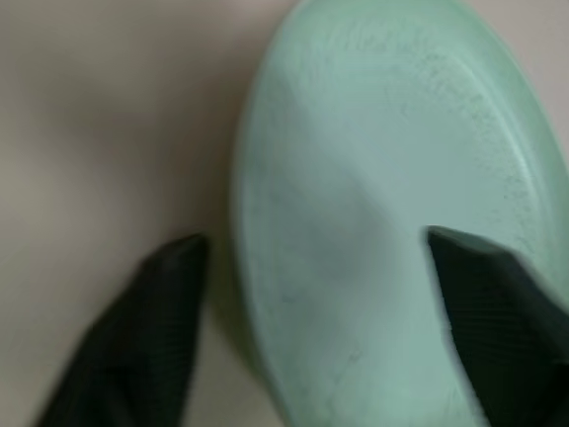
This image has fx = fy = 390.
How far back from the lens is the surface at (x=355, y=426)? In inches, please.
4.6

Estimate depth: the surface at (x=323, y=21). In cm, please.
13.7

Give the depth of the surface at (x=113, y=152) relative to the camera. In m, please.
0.096

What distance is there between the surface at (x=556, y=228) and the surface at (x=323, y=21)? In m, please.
0.165

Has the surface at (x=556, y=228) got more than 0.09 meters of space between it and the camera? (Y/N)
Y.

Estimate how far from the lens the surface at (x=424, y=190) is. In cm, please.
16.3

